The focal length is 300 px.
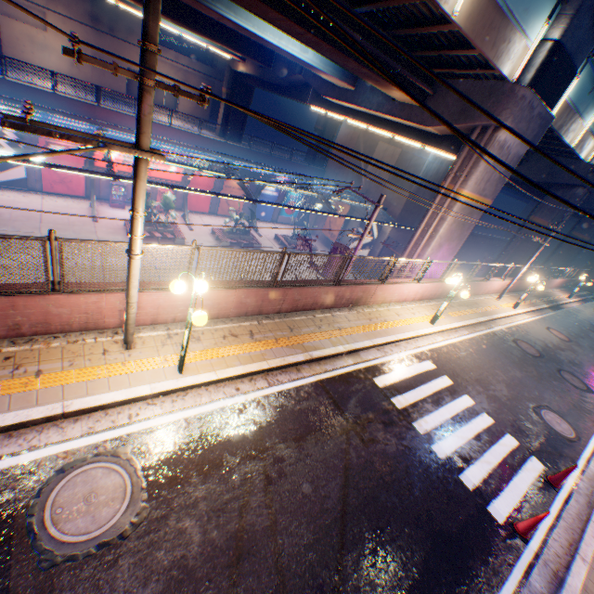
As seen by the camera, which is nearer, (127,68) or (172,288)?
(172,288)

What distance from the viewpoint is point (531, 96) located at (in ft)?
39.4

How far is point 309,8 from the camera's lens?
971cm

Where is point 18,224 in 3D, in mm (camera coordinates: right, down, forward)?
(-17739, -4634, 18891)

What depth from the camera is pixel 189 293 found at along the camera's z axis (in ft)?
24.0

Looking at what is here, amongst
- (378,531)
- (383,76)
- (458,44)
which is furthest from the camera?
(458,44)

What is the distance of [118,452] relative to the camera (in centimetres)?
501

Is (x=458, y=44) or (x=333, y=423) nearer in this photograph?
(x=333, y=423)

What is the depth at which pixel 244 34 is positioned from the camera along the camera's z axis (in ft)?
50.0

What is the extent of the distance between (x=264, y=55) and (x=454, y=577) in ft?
104

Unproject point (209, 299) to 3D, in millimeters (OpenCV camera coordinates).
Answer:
(-2286, 60, 7742)

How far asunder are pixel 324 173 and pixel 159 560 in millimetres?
36513

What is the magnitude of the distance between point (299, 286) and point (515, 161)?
1345 cm

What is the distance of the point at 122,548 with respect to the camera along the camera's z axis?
13.3 ft

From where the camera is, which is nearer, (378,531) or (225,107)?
(378,531)

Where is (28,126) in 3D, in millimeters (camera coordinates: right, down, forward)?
(-3295, -2089, 3643)

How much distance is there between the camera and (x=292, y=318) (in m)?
9.65

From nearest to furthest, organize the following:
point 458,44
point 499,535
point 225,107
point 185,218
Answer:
1. point 499,535
2. point 458,44
3. point 185,218
4. point 225,107

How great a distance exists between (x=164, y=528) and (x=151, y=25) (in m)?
6.87

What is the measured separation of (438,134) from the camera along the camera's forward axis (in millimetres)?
15414

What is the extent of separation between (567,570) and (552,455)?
3.77m

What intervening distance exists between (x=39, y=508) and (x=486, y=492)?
856cm

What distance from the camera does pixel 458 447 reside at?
7.72m
